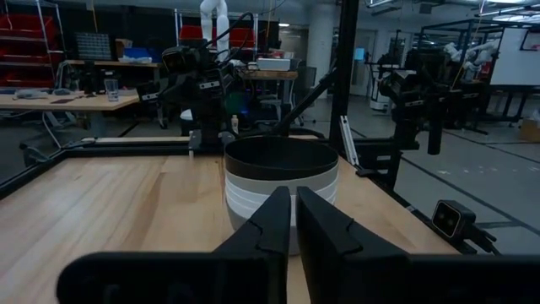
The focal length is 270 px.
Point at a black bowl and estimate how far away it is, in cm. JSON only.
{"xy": [263, 157], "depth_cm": 43.9}
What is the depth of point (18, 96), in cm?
200.5
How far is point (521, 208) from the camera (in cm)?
228.4
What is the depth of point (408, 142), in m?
0.852
